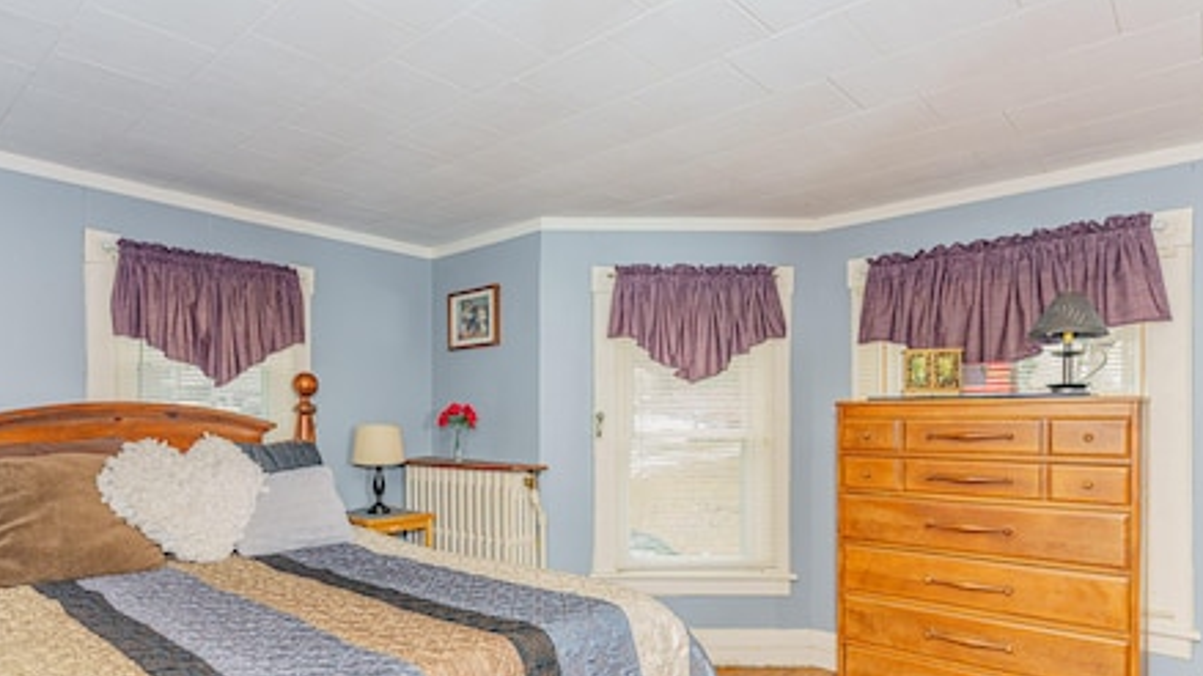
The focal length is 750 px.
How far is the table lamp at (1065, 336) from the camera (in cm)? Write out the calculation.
Edges: (1070, 291), (1070, 394)
Real size ≈ 37.1 cm
Size in pixels = 394 - 291 = 103 px
Distance = focal length * real size / size in pixels = 750 * 37.1 / 103 = 270.1 cm
